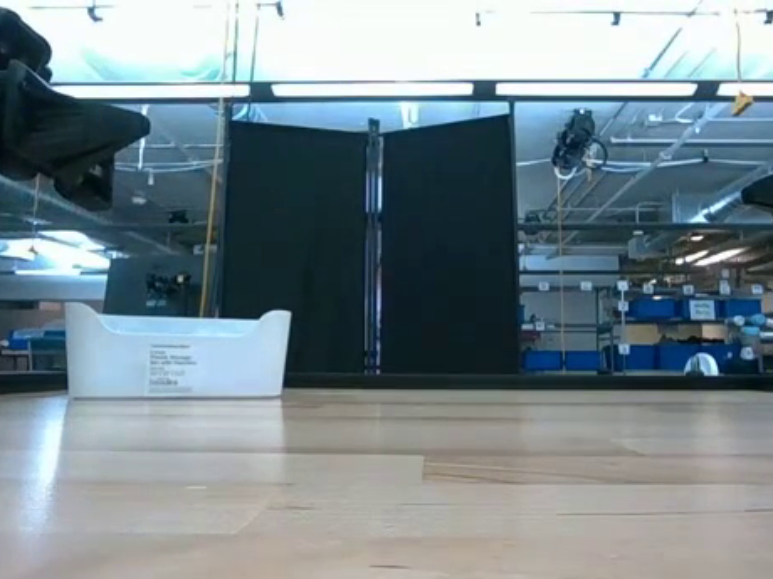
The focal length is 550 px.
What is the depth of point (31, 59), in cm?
39.7
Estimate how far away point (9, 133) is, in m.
0.34
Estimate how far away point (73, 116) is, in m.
0.36
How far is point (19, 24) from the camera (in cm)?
37.9
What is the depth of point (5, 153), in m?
0.38
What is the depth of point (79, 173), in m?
0.39
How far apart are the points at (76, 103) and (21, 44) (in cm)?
7.9
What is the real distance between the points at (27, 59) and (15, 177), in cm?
8.6
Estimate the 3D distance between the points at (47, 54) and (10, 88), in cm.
8.7
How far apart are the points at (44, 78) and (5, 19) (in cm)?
5.6
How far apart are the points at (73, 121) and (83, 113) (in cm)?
0.8
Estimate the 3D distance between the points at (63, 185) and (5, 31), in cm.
10.8
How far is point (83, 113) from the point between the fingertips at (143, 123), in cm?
3.6
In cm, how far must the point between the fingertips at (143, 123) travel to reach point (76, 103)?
4.0
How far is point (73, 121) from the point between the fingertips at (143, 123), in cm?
4.2
